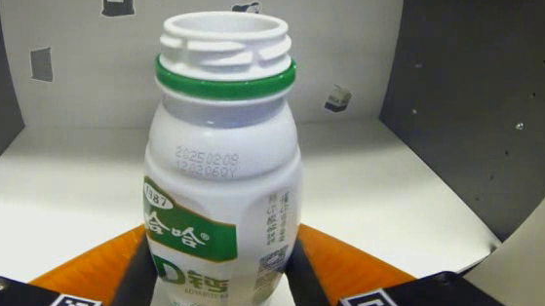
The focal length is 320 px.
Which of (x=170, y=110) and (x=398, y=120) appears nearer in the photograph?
(x=170, y=110)

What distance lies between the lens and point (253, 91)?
0.07 meters

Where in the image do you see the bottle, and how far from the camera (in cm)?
[221,183], 7.9 cm

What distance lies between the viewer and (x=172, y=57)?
0.222 feet

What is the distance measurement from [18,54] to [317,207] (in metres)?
0.38

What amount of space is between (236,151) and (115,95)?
1.012 feet

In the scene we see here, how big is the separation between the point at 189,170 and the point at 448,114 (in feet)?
0.99

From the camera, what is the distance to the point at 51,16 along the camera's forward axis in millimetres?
240

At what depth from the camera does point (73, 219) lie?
22.7cm

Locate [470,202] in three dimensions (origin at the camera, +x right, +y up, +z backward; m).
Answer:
(0.199, -0.069, -0.267)

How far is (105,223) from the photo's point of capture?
9.14 inches

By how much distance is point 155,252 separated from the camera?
112 millimetres

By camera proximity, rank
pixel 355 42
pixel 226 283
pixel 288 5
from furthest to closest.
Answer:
pixel 355 42, pixel 288 5, pixel 226 283

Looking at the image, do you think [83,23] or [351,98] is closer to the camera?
[83,23]

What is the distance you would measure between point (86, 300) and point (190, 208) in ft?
0.16

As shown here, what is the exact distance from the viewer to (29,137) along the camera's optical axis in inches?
12.02

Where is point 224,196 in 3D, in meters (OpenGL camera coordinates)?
(-0.012, -0.013, -0.080)

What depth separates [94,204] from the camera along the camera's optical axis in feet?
0.81
